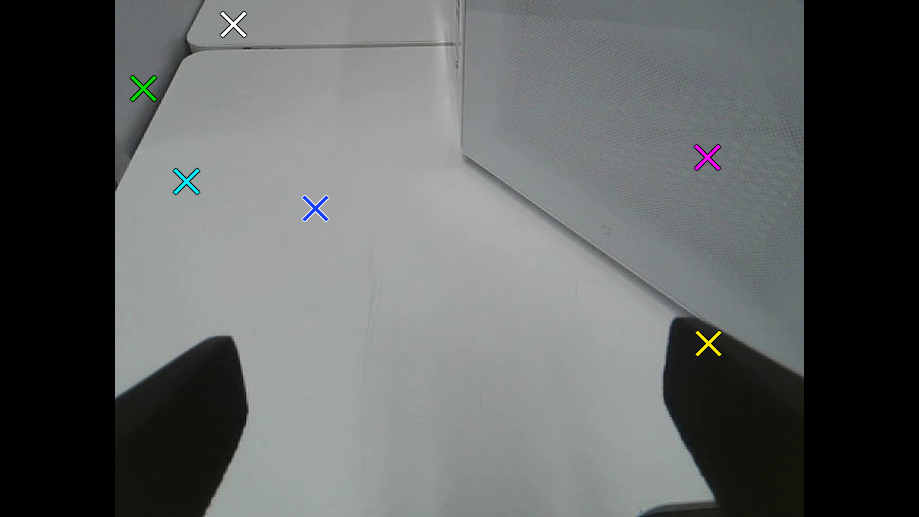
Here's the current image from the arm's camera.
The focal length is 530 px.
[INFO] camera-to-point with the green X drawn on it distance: 25.6 inches
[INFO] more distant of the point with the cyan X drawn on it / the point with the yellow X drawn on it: the point with the cyan X drawn on it
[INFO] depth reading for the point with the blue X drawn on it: 20.1 inches
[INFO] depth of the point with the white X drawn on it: 30.9 inches
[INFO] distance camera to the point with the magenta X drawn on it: 13.3 inches
